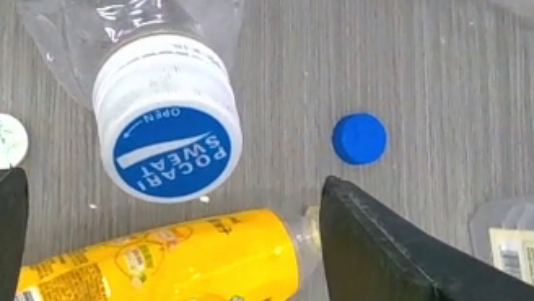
In 'from the camera, the plain blue cap at <358, 132> is on the ___ of the white cap at <161, 88>', which option is incorrect, right or left?
Answer:
left
With the camera turning leftward, would whatever is at the centre of the current view leave the shot earlier or later than the plain blue cap at <358, 132>?
Answer:
later
